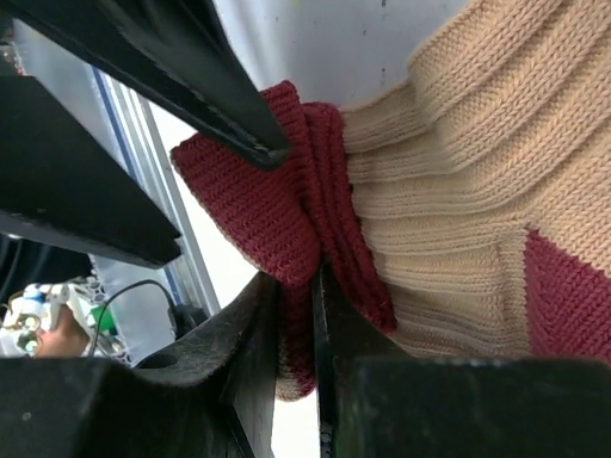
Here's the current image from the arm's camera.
Tell me: the spot at 505,251 or the spot at 283,377, which is nearer the camera? Answer in a sentence. Comparing how far the spot at 505,251 and the spot at 283,377 are from the camera, the nearer is the spot at 505,251.
The spot at 30,276 — depth (cm)? Answer in a sentence. Relative to the camera, the spot at 30,276 sits at a depth of 103 centimetres.
What is the distance between the camera and the spot at 296,274 (cm)? Answer in a sentence. The spot at 296,274 sits 13 centimetres from the camera.
is the camera less than 20 centimetres away from the spot at 357,236 Yep
Distance from the spot at 66,39 to the spot at 505,251 (cm)? Answer in a sentence. The spot at 505,251 and the spot at 66,39 sit about 9 centimetres from each other.
Where along the depth axis is the spot at 477,142, counting from the camera (cm)? Answer in a sentence. The camera depth at the spot at 477,142 is 9 centimetres.
If I'm looking through this camera, how far away is the spot at 66,39 (cm)? Answer in a sentence. The estimated depth of the spot at 66,39 from the camera is 8 centimetres.
